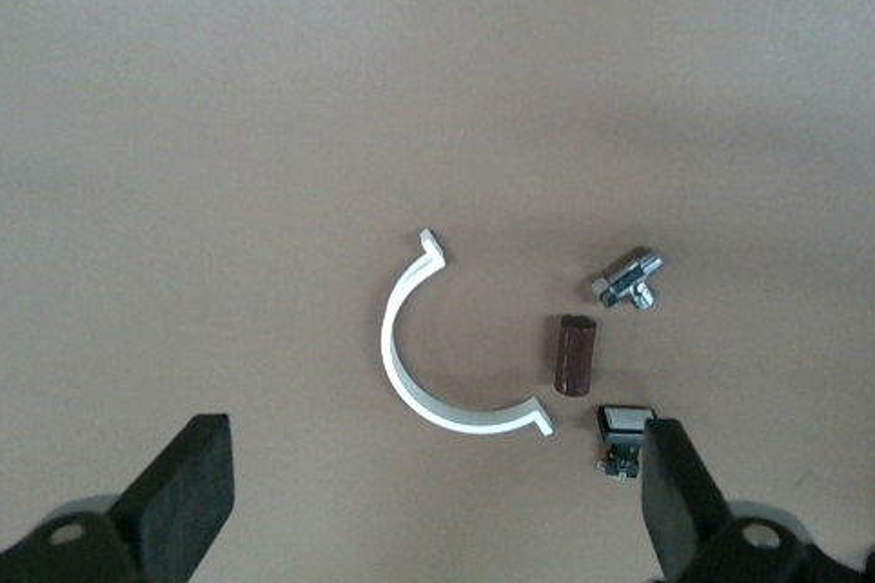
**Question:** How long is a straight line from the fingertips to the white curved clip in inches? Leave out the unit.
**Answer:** 17.0

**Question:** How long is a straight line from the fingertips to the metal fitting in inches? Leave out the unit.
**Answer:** 16.4

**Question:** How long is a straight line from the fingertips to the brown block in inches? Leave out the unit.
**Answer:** 16.4

